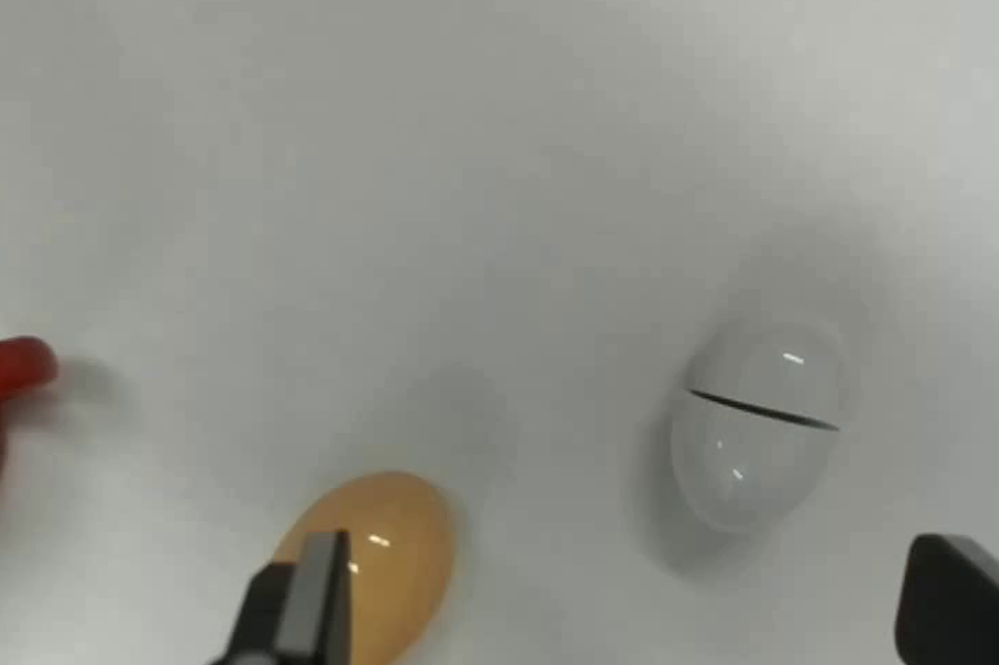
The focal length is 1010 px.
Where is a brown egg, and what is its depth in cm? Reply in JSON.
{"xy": [389, 508], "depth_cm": 26.0}
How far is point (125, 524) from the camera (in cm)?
29.6
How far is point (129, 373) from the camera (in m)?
0.288
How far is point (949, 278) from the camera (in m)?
0.274
